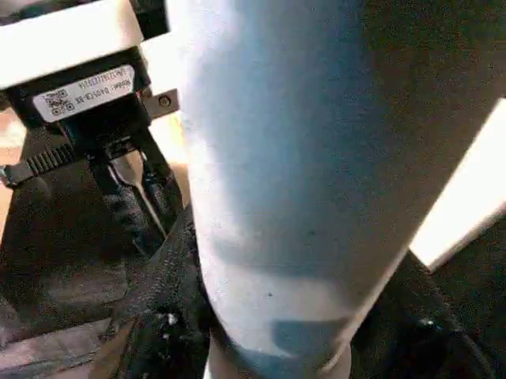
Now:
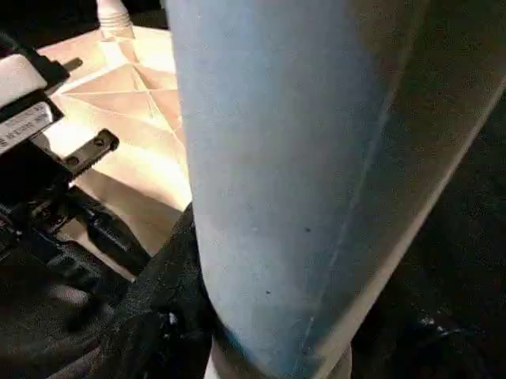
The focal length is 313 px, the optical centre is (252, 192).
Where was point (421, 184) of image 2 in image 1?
on the gripper
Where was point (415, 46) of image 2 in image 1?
on the gripper
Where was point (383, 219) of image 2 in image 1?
on the gripper
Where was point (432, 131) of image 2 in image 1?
on the gripper
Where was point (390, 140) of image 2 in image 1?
on the gripper
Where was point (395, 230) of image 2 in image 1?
on the gripper
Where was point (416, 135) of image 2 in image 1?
on the gripper
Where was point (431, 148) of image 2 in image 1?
on the gripper
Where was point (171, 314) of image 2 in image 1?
on the gripper
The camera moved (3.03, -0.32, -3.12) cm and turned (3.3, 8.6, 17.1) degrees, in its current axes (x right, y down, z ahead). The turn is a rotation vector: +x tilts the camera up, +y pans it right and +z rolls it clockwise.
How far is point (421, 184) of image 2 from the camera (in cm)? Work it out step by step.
Match in image 1: it moves with the camera, so can't triangulate
Estimated depth ≈ 4.8 cm
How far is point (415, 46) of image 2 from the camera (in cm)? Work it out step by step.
Match in image 1: it moves with the camera, so can't triangulate
Estimated depth ≈ 3.5 cm
